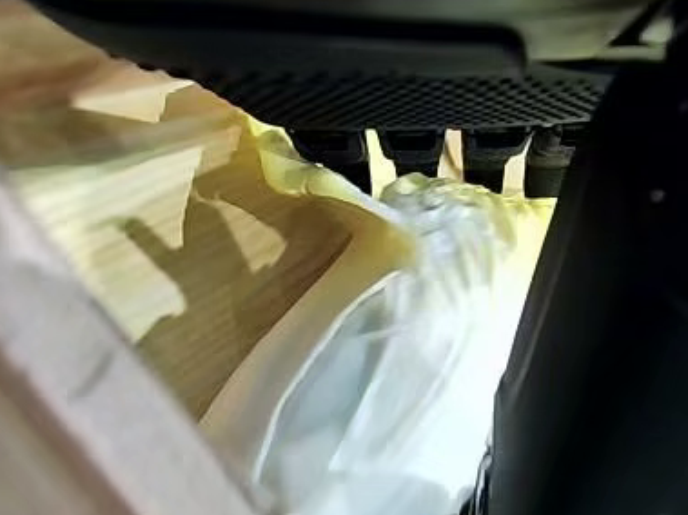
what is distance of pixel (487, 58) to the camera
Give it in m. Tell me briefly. 0.061m, roughly.
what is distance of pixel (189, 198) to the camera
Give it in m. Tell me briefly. 0.156m, roughly.
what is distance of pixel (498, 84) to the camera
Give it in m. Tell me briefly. 0.068m, roughly.
